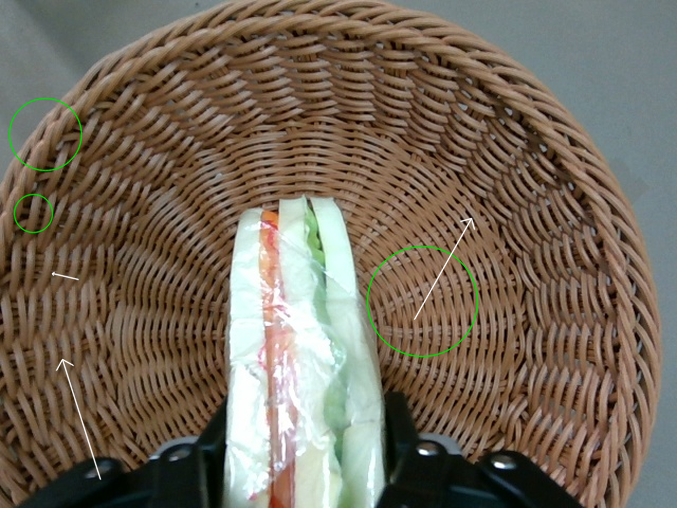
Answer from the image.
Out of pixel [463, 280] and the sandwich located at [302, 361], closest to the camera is the sandwich located at [302, 361].
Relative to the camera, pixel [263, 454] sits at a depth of 11.7 centimeters.
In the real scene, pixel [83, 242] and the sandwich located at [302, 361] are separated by 14.5 centimeters, point to point.
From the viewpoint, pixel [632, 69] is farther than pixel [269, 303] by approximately 7.7 centimeters.
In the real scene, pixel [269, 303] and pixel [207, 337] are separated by 8.9 centimeters, point to point.
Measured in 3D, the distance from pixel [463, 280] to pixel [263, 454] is 13.1 centimeters.
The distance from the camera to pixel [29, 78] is 23.4 centimeters.
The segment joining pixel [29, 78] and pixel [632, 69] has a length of 33.5 centimeters.
